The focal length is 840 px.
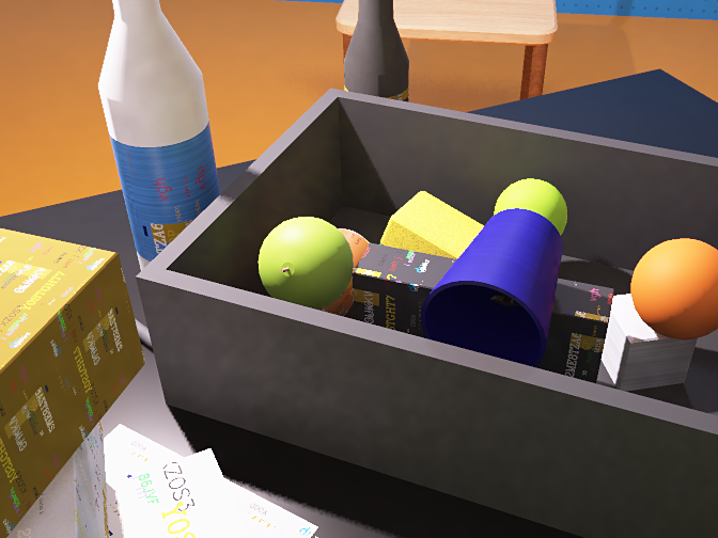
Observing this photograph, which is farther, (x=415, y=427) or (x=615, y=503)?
(x=415, y=427)

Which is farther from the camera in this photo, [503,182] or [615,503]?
[503,182]

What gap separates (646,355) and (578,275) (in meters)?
0.145

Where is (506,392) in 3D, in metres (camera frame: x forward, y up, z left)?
(0.482, -0.071, -0.085)

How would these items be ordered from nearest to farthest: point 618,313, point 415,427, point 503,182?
point 415,427
point 618,313
point 503,182

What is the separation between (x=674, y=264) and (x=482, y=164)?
0.229m

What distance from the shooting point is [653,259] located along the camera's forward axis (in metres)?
0.567

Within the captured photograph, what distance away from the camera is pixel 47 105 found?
2.418 metres

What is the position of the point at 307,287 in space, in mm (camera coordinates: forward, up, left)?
(586, -13, 36)

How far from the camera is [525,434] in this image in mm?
497

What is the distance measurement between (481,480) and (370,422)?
0.080 m

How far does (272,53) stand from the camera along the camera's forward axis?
2.673 meters

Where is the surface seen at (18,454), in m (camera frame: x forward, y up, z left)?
(0.344, -0.074, 0.136)

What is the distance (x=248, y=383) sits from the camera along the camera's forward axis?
22.70 inches

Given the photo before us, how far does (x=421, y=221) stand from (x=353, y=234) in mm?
58

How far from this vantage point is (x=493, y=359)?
488 mm

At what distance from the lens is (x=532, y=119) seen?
3.190ft

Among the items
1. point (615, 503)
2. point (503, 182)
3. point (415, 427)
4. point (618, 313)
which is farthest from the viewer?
point (503, 182)

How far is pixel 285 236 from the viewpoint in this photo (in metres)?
0.590

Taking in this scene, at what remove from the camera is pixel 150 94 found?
23.99 inches

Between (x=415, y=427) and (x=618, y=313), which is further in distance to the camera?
(x=618, y=313)

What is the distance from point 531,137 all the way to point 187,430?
1.190 ft

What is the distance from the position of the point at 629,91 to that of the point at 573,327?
56.2 cm
